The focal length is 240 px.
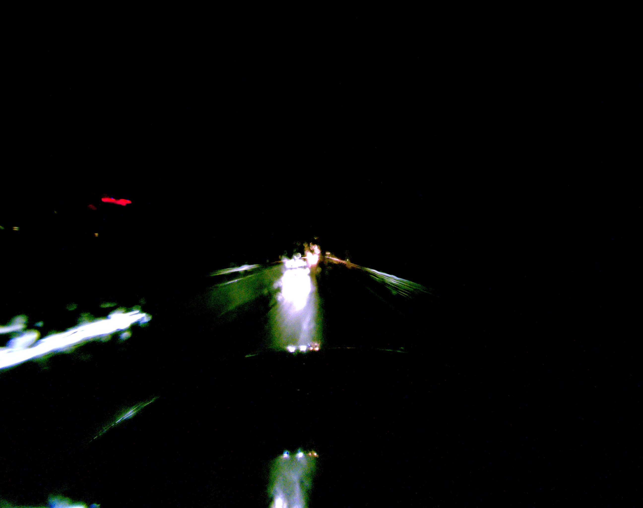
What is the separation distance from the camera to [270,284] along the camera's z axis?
42.1ft

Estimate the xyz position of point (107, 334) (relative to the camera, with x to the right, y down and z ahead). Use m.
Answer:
(-3.03, 1.13, 3.35)

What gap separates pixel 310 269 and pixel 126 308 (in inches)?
901

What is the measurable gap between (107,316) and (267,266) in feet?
75.1

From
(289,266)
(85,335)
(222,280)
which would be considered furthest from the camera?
(289,266)

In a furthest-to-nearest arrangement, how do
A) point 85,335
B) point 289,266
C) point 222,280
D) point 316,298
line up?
point 289,266 > point 316,298 > point 222,280 > point 85,335

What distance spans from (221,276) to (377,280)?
796cm

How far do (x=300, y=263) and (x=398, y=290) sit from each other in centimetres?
1886

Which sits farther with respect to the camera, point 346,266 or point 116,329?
point 346,266

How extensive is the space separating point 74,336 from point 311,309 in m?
4.66

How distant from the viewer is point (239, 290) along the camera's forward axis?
706cm

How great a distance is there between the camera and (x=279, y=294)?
9.45m

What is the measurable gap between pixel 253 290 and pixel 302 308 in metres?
4.53

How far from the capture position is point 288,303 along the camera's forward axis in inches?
293

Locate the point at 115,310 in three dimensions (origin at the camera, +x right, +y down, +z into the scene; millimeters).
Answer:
(-3072, 835, 3510)

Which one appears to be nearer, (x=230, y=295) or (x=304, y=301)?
(x=230, y=295)

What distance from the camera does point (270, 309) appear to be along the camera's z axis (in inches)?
266

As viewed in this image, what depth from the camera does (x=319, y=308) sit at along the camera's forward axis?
22.7 feet

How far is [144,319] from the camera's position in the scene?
11.8ft

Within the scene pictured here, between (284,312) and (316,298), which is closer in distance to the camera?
(284,312)

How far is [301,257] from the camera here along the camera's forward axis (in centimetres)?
2667

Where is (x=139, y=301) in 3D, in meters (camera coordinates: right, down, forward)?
(-2.93, 0.76, 3.77)

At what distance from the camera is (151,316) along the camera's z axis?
11.9ft
